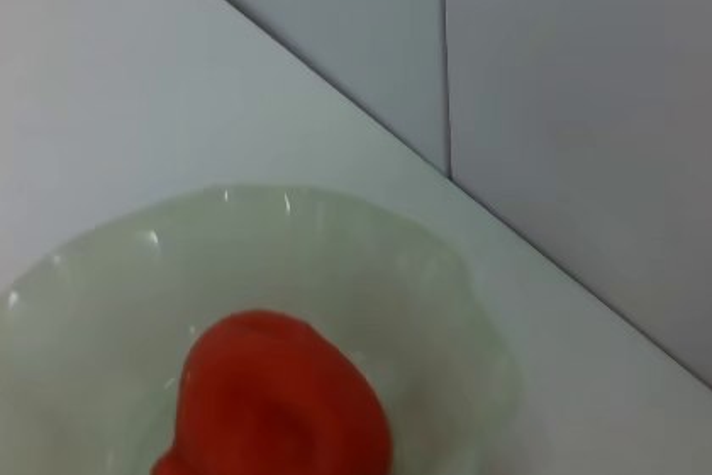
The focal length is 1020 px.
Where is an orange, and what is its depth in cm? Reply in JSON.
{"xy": [270, 453], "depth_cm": 37.1}
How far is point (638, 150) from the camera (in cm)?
40.6
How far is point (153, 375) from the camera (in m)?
0.447
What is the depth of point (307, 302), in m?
0.457
